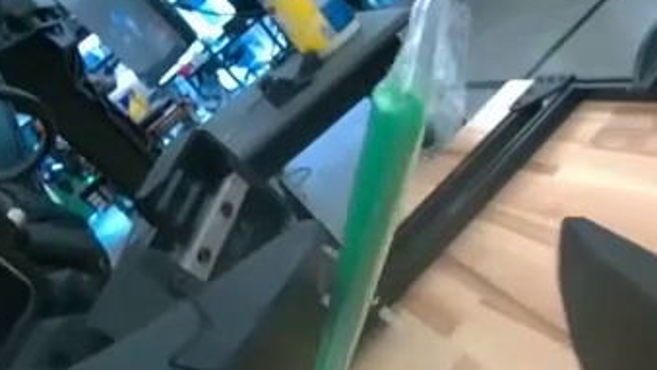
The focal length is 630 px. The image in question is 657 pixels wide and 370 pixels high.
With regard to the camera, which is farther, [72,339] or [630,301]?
[72,339]

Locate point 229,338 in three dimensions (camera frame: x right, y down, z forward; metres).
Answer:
(-0.010, 0.016, 0.068)

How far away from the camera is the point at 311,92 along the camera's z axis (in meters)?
0.941

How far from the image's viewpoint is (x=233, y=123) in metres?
1.128

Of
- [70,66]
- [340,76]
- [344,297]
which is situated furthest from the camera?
[340,76]

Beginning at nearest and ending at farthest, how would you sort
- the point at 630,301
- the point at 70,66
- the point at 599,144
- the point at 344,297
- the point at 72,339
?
1. the point at 630,301
2. the point at 344,297
3. the point at 72,339
4. the point at 70,66
5. the point at 599,144

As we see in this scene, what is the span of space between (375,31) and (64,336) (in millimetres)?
822

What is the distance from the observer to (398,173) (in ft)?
0.337

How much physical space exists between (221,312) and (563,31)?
349.6 cm

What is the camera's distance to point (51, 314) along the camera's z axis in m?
0.205

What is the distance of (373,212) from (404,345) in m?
0.468

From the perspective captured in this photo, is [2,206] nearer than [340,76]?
Yes

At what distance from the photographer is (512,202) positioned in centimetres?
60.0

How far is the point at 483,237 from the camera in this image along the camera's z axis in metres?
0.592

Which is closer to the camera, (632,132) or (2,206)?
(2,206)

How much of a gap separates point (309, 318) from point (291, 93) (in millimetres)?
908

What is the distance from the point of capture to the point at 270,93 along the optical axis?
106.5cm

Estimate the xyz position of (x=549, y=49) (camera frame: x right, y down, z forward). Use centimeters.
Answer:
(116.5, -71.3, 316.9)

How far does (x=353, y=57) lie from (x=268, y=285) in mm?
878

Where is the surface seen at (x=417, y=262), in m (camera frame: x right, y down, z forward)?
(0.090, 0.076, 0.623)

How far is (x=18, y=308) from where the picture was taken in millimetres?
201

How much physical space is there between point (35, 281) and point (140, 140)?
37.7 centimetres

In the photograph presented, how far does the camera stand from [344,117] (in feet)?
3.132
